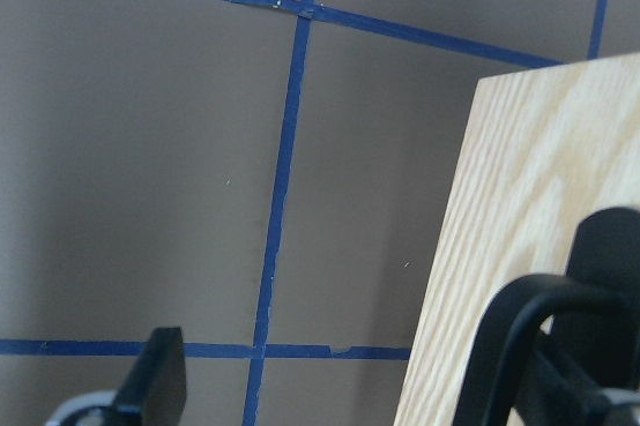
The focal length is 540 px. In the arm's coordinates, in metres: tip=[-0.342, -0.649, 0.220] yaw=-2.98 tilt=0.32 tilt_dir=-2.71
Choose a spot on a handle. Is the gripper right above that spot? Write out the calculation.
Handle: at (505, 373)
Spot straight below the gripper: (232, 232)
Gap right in the picture: about 0.027 m
Gap up in the picture: about 0.003 m
Picture right, in the arm's axes = (cos(yaw), sin(yaw)) = (cos(-2.98), sin(-2.98)) = (-0.987, -0.161)
Picture up, in the arm's axes = (-sin(yaw), cos(yaw)) = (0.161, -0.987)
Move = gap right * picture right + gap up * picture up = 0.027 * (-0.987, -0.161) + 0.003 * (0.161, -0.987) = (-0.026, -0.007) m
New position = tip + move = (-0.342, -0.649) + (-0.026, -0.007) = (-0.368, -0.656) m
Length of the move = sqrt((-0.026)^2 + (-0.007)^2) = 0.027 m
Lined up (within 0.02 m)? 0.027 >= 0.02, so no
